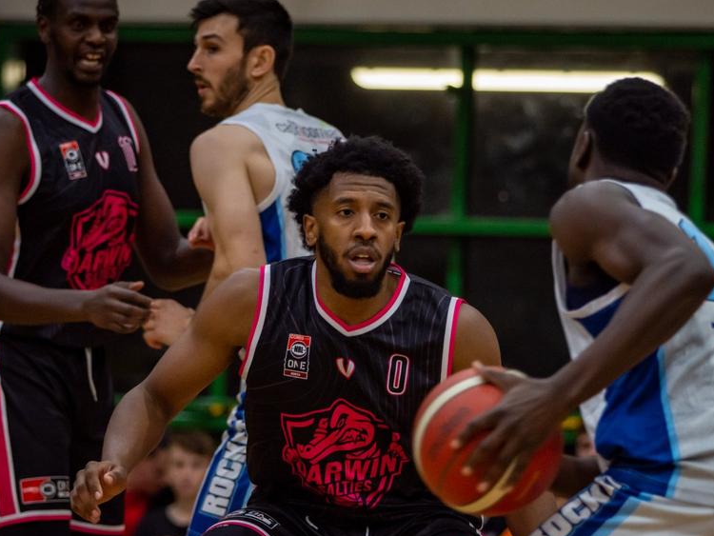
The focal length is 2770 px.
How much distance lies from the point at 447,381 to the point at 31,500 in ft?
7.39

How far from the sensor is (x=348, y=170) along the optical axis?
7.54 m

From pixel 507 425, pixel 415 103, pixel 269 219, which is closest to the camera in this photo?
pixel 507 425

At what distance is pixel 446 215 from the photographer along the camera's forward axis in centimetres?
1529

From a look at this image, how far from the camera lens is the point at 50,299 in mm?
7859

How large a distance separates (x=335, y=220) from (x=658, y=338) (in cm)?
194

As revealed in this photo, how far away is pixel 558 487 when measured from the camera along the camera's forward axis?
6976 millimetres

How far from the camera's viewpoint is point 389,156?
7641 mm

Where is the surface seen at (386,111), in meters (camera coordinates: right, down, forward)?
(0.17, -0.87, 15.49)

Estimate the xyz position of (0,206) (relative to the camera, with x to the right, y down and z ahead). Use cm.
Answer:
(-104, -18, 811)

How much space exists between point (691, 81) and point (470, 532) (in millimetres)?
7998

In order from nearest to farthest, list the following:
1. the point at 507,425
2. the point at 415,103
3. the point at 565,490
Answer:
the point at 507,425, the point at 565,490, the point at 415,103

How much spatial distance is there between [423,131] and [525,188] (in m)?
0.67

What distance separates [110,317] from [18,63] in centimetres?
877

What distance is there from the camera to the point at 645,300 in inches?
220

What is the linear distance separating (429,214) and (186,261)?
607 cm

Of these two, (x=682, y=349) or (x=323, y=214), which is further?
(x=323, y=214)

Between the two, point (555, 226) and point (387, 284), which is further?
point (387, 284)

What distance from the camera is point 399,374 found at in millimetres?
7238

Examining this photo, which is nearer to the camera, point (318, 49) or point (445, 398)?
point (445, 398)

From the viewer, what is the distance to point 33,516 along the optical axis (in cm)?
788

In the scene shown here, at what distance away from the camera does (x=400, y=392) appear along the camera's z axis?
721cm

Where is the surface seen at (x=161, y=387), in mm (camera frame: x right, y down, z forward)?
(-524, 321, 7425)
